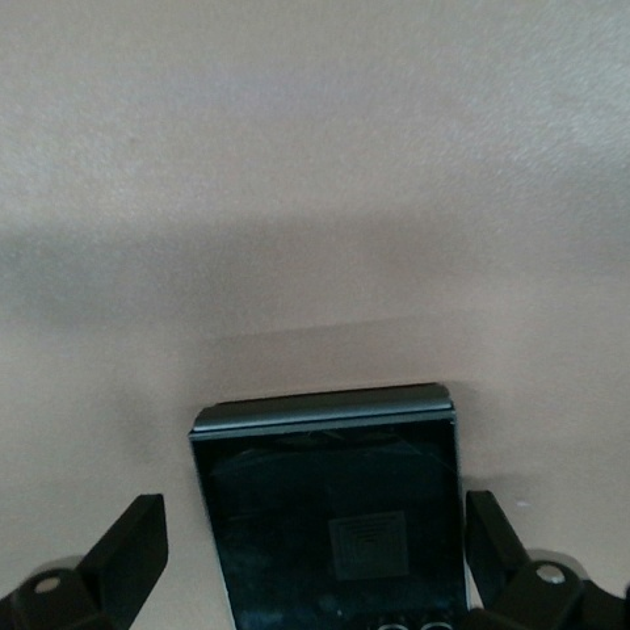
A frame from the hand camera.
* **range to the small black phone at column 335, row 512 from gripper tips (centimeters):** 2.5
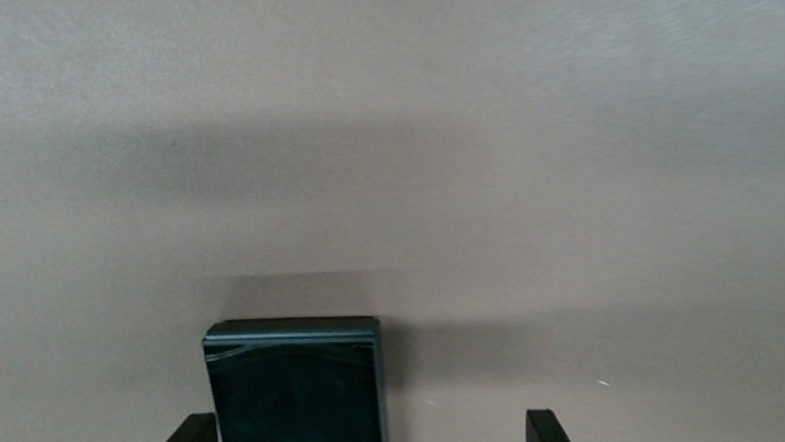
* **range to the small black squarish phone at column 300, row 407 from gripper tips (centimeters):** 6.2
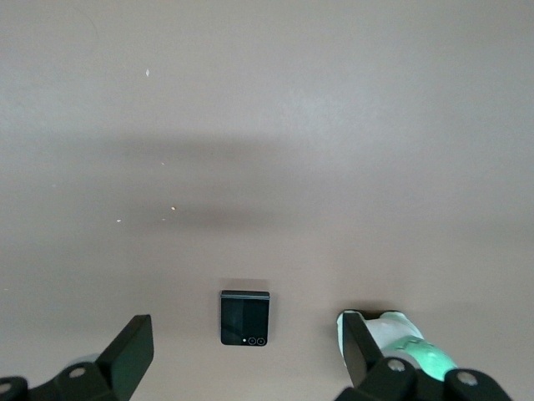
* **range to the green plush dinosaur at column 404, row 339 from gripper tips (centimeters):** 27.8
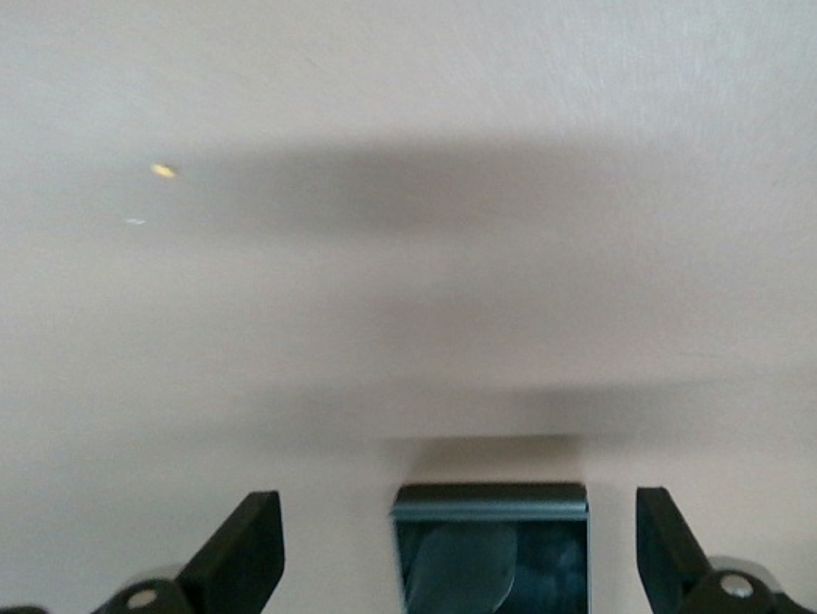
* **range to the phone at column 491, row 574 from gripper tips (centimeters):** 8.1
